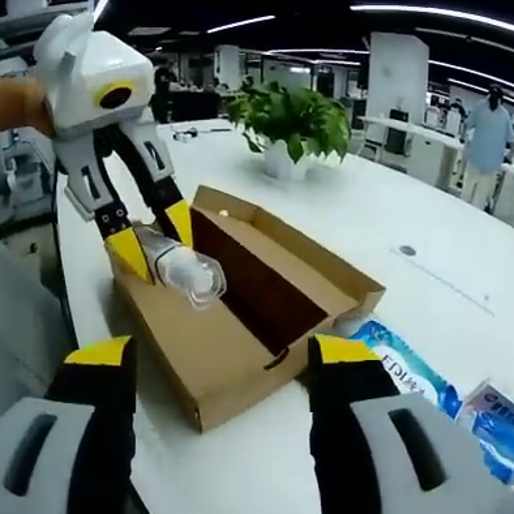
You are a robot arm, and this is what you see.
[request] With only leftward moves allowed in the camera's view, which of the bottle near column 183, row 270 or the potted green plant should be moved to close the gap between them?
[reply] the potted green plant
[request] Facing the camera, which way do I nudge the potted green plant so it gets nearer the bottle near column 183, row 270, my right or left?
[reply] right
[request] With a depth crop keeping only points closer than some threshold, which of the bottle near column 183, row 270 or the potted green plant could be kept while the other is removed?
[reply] the bottle
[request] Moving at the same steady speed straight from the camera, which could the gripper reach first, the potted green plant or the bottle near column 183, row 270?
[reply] the bottle
